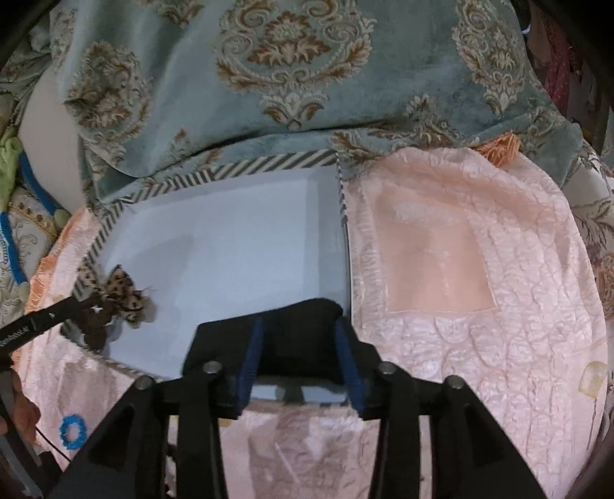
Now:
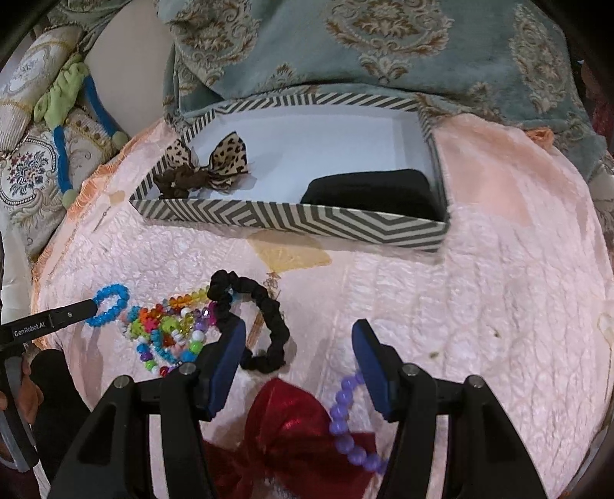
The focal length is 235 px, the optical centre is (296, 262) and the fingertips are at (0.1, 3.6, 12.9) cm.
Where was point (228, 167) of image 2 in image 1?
[127, 299]
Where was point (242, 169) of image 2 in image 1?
[137, 305]
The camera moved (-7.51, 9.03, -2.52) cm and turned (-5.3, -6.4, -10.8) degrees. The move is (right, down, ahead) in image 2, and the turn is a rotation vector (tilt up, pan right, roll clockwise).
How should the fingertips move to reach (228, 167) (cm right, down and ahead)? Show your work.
Match in image 1: (127, 299)
Lens distortion: too large to triangulate
Depth by eye: about 23.0 cm
Right of the camera: about -7.3 cm
Down from the camera: about -10.2 cm
Offset = (right, down, depth) - fingertips = (-7.3, -10.2, 23.0) - (0.1, 3.6, 12.9) = (-7.4, -13.8, 10.1) cm
Between the fingers? no
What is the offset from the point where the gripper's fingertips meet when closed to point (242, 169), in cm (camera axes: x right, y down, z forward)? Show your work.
Match in image 1: (137, 305)
Lens distortion: too large to triangulate
Depth by eye: about 22.3 cm
Right of the camera: about -5.5 cm
Down from the camera: about -9.5 cm
Offset = (right, down, depth) - fingertips = (-5.5, -9.5, 22.3) - (0.1, 3.6, 12.9) = (-5.6, -13.1, 9.4) cm
Between the fingers? no
